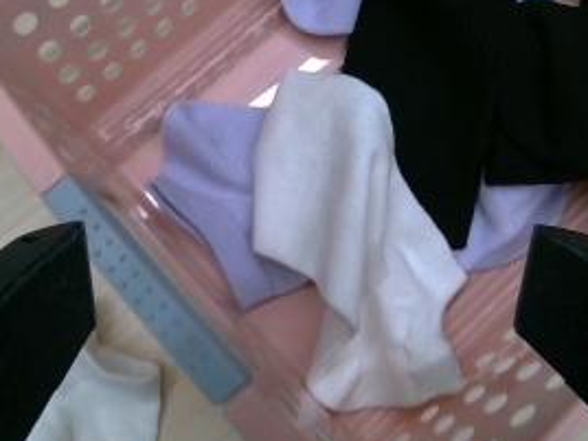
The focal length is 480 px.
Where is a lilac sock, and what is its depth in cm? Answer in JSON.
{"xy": [202, 183], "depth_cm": 21.4}
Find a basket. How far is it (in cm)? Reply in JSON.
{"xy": [75, 53], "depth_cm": 18.6}
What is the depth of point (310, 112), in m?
0.197
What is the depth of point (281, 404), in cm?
13.6
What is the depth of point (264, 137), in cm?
20.4
